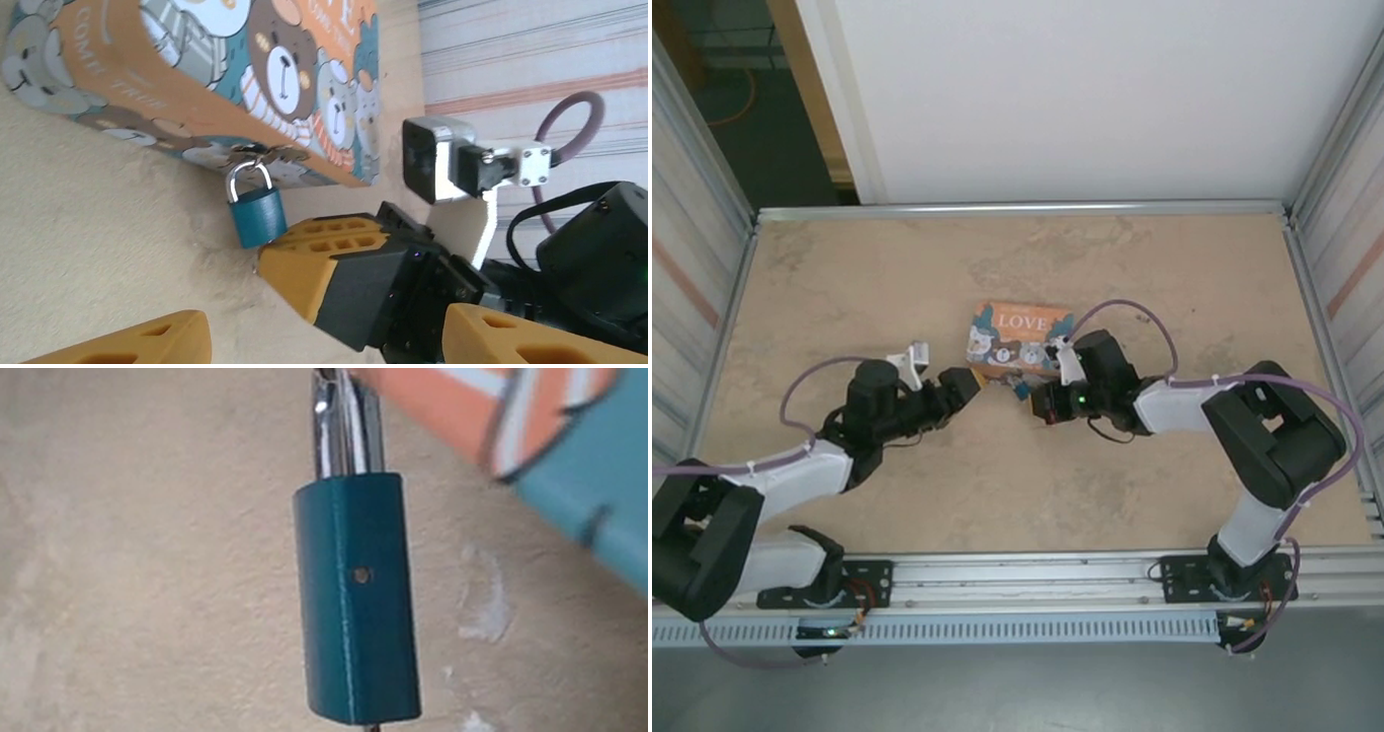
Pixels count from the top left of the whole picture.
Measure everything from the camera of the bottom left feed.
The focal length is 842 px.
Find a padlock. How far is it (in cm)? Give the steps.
Location: (354, 594)
Edge pixels: (301, 593), (409, 586)
Apparent size = sqrt((409 - 301)**2 + (593 - 586)**2) = 108 px
True size ~ 1.1 cm
Depth = focal length * true size / apparent size = 842 * 1.1 / 108 = 8.6 cm
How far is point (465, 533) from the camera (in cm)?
12.7
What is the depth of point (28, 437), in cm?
20.9
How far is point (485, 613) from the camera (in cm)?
12.3
